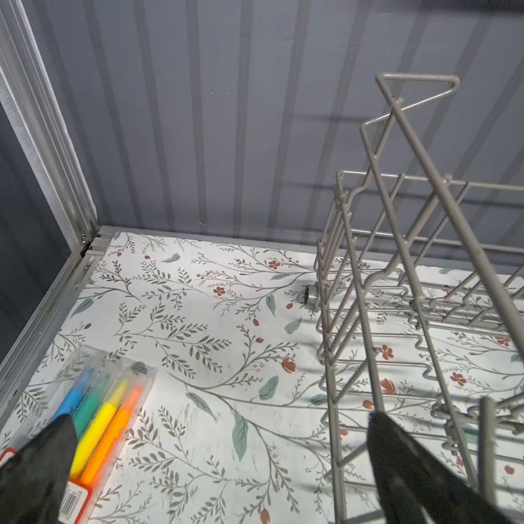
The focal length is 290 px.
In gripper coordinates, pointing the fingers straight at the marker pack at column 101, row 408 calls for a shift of 4.5 in left and 6.3 in down.
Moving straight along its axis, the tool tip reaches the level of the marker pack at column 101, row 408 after 5.4 in.
